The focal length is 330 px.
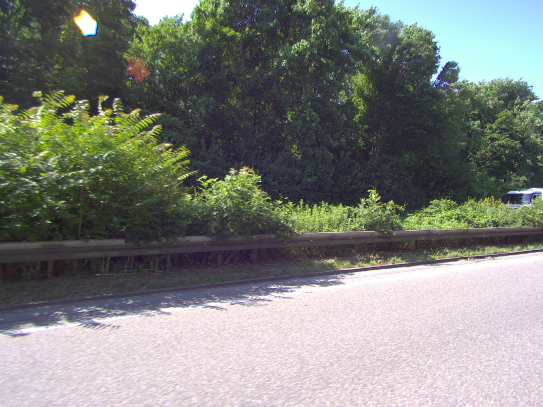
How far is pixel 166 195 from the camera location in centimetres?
665

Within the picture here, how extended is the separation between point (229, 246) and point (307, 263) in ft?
6.32

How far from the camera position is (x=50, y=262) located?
630 cm

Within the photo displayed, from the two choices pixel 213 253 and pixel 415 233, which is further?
pixel 415 233

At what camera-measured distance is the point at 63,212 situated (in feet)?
16.5

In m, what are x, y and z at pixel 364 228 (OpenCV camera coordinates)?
(2.57, 0.66, 9.42)

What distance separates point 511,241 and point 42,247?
51.9ft

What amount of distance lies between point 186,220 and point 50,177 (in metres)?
2.31

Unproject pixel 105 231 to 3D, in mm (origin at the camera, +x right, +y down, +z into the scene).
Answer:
(-2892, 468, 5702)

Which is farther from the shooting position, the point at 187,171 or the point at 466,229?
the point at 466,229

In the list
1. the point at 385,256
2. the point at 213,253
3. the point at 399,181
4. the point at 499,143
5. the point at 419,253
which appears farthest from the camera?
the point at 499,143

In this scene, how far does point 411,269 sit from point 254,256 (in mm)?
3775

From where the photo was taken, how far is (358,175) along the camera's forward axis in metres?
31.9

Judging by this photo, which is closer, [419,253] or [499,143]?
[419,253]

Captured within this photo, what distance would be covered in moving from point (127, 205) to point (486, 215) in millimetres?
13357

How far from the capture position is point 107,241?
5.65 m

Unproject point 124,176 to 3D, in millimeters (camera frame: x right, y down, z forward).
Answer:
(-2888, -515, 6435)

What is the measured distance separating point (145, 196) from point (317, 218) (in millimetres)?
4781

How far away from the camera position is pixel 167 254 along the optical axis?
6613mm

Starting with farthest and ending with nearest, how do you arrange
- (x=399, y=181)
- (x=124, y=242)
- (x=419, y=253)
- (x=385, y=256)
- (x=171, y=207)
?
(x=399, y=181)
(x=419, y=253)
(x=385, y=256)
(x=171, y=207)
(x=124, y=242)

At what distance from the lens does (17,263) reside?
5.31m

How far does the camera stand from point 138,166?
6.35m

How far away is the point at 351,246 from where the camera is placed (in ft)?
30.9
